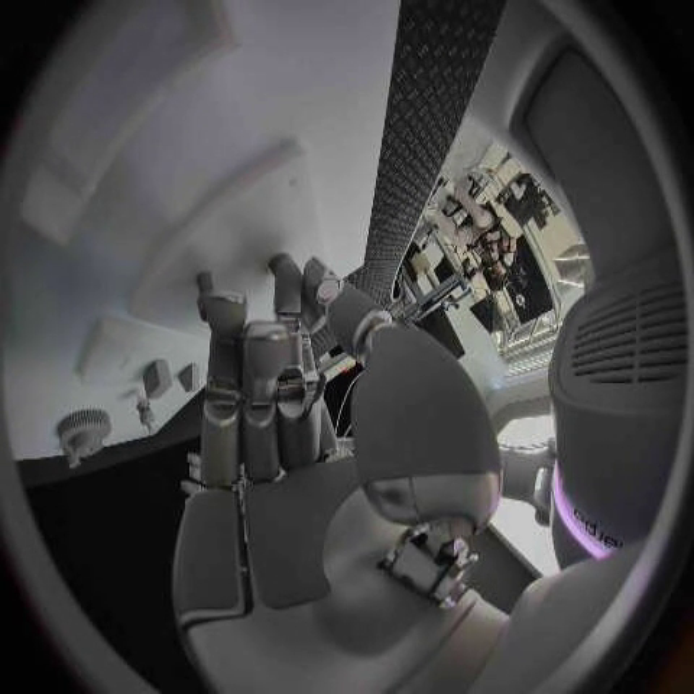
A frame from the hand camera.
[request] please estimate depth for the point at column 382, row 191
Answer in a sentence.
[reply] It's about 0.138m away.
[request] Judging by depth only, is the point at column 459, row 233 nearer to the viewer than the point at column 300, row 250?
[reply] no
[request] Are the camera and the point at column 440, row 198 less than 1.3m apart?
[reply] no
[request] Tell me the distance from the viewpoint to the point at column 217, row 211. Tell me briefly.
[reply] Approximately 0.070m.
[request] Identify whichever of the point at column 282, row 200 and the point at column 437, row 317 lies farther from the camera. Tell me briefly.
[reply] Farther: the point at column 437, row 317
